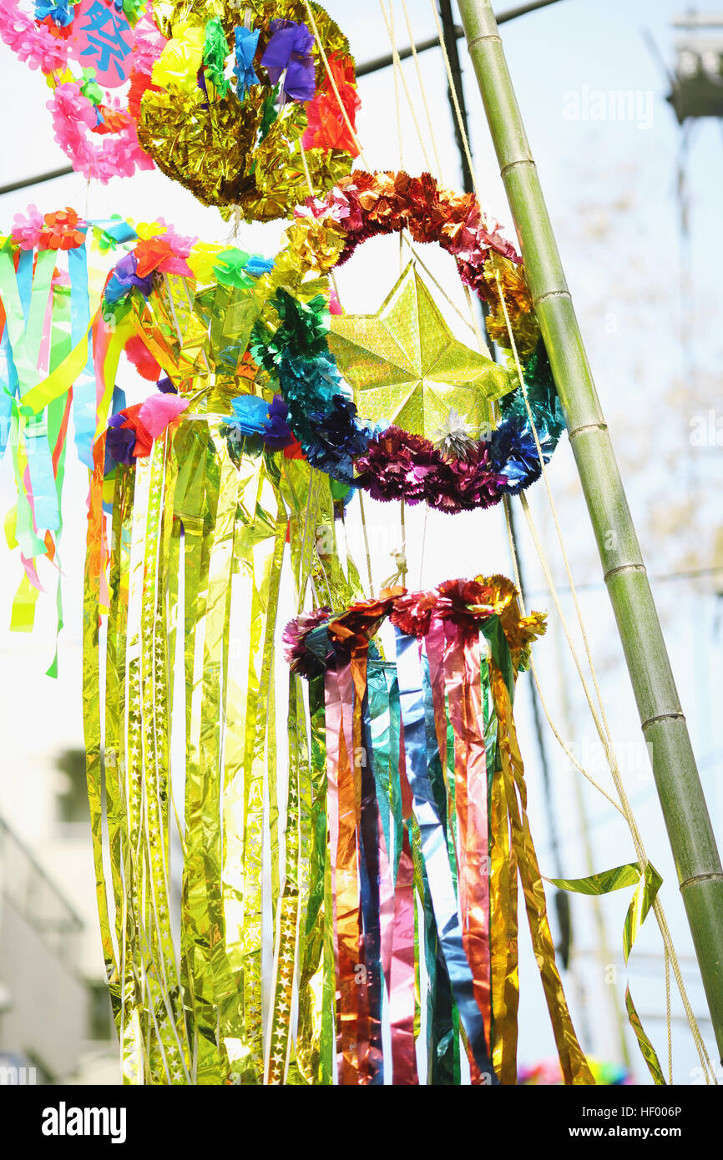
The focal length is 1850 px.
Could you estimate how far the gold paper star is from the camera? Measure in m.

3.11 m

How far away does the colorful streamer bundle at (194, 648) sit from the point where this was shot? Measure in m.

2.97 m

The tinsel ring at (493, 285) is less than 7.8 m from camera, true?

yep

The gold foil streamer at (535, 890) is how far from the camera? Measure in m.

2.82 m

